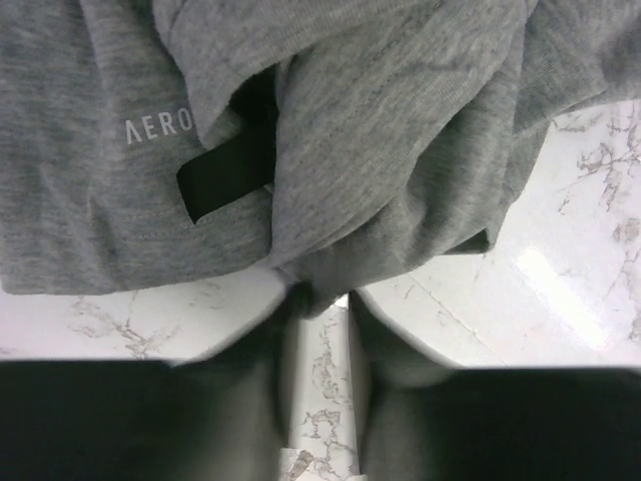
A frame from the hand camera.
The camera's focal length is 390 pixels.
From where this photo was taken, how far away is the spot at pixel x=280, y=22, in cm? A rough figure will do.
8 centimeters
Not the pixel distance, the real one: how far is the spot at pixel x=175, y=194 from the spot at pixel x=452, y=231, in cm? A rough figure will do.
8 centimeters
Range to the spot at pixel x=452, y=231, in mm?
111 millimeters
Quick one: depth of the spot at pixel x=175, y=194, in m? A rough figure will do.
0.11 meters
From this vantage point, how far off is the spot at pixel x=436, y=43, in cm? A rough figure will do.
9 centimeters
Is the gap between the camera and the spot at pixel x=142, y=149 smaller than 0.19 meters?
yes
